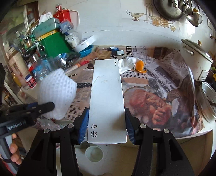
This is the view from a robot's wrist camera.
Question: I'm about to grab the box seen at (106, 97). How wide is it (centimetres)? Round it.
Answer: about 5 centimeters

